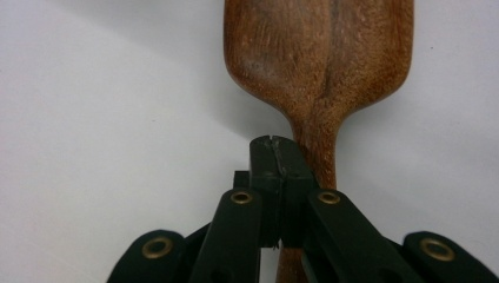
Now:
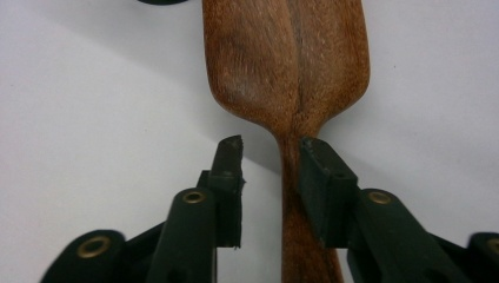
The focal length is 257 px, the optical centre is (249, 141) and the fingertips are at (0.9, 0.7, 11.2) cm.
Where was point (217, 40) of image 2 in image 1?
[239, 4]
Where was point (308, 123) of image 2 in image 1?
[332, 111]
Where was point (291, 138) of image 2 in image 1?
[309, 126]
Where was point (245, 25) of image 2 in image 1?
out of view
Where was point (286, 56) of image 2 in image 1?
[317, 30]
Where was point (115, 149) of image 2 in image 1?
[119, 142]
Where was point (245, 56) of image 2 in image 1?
[269, 24]
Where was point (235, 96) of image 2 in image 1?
[252, 70]
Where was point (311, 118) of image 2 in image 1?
[335, 106]
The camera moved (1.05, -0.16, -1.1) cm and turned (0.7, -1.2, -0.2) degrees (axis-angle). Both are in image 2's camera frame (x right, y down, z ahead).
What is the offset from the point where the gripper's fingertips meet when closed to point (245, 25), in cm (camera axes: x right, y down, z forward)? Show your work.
Same point in image 1: out of view, so can't triangulate
Estimated depth ≈ 10.2 cm
Right of the camera = (x - centre x) * depth / focal length = (245 - 249) * 10.2 / 257 = -0.2 cm
Down from the camera = (y - centre y) * depth / focal length = (25 - 141) * 10.2 / 257 = -4.6 cm
From the fingertips = (right, down, depth) - fingertips = (-0.2, -4.6, 10.2) - (0.9, 0.7, 11.2) = (-1.1, -5.3, -1.0) cm
Between the fingers? no
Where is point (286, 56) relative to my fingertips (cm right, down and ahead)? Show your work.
Same point in image 1: (317, 30)
Lens distortion: small
Corrected for the turn = (317, 30) rotated by (-0.7, 1.2, 0.2) degrees = (323, 33)
Disparity in x = 323 - 286 = 37 px
Pixels from centre = 323 - 249 = 74 px
Depth = (focal length * move right - pixels from centre * move ahead) / disparity = (257 * 1.05 - 74 * (-1.1)) / 37 = (269.85 - (-81.4)) / 37 = 351.25 / 37 = 9.5 cm
Right of the camera = (x - centre x) * depth / focal length = (286 - 249) * 9.5 / 257 = 1.4 cm
Down from the camera = (y - centre y) * depth / focal length = (56 - 141) * 9.5 / 257 = -3.1 cm
From the fingertips = (right, down, depth) - fingertips = (1.4, -3.1, 9.5) - (0.9, 0.7, 11.2) = (0.5, -3.8, -1.7) cm
Between the fingers? no
